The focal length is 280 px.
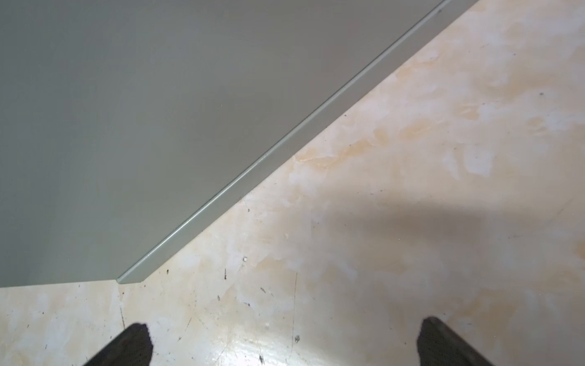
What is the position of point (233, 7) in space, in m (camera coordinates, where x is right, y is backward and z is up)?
(-0.020, -0.092, 0.055)

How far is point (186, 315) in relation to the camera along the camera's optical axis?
19.0 centimetres

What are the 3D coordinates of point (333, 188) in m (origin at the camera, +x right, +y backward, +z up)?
(0.024, -0.172, -0.003)

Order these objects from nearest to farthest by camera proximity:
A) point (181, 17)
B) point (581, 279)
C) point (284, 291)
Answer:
point (181, 17), point (581, 279), point (284, 291)

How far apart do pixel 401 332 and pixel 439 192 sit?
7.0 cm

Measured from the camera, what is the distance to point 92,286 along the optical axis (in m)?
0.227

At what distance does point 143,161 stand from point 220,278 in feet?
0.315

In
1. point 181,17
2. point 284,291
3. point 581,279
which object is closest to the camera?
point 181,17

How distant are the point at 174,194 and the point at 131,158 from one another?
39 millimetres

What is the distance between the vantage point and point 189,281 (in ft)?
0.640

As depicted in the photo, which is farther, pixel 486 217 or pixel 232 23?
pixel 486 217

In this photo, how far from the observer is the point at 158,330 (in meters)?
0.195

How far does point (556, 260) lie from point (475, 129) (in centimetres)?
6.7

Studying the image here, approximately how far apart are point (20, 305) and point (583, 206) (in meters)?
0.418

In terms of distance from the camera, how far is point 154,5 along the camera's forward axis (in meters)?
0.079

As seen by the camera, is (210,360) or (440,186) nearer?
(440,186)

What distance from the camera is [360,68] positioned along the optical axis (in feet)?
0.512

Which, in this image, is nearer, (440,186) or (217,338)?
(440,186)

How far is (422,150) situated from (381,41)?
60 mm

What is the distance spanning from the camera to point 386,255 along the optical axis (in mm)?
154

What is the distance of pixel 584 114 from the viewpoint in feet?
0.447

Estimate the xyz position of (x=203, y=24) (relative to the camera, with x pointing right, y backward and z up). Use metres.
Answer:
(-0.030, -0.090, 0.050)

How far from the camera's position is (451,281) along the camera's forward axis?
141mm
